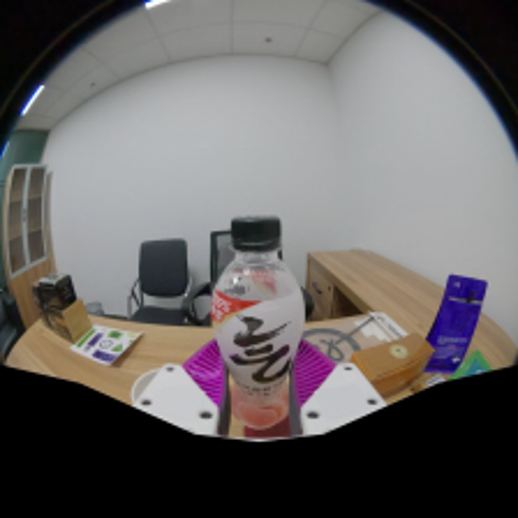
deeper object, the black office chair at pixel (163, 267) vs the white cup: the black office chair
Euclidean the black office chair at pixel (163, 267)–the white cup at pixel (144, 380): 1.174 m
